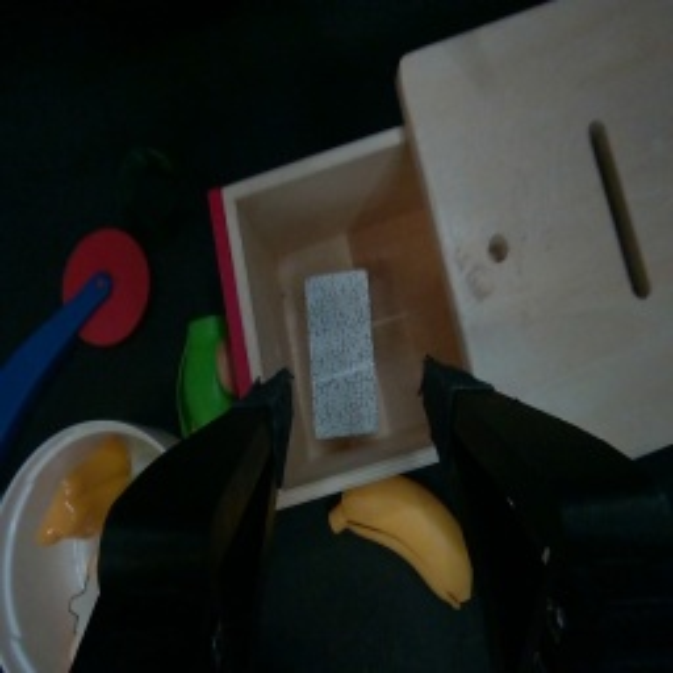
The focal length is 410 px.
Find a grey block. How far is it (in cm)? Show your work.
Position in the image: (340, 350)
Endpoints: (312, 357), (372, 352)
Apparent size = sqrt((372 - 312)^2 + (357 - 352)^2) = 60 px
Actual size: about 3.5 cm
Depth = focal length * actual size / apparent size = 410 * 3.5 / 60 = 23.9 cm
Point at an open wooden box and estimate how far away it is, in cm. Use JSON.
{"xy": [411, 285], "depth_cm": 27.9}
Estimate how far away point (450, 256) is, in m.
0.171
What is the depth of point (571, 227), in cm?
17.0
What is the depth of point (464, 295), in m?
0.169
